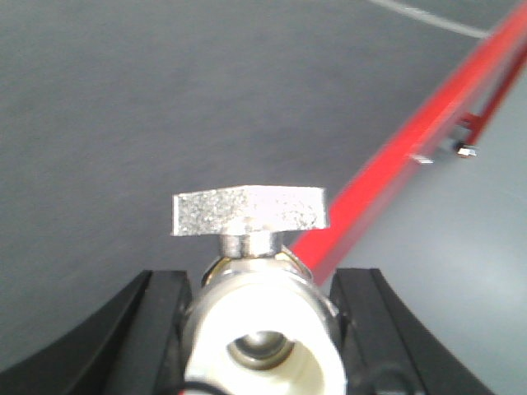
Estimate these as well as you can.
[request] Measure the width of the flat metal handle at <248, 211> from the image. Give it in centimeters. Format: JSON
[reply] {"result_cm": 1.3}
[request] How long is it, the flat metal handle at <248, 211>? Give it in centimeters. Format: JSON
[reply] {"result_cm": 4.5}
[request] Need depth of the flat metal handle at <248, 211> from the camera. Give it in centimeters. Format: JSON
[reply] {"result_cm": 10.7}
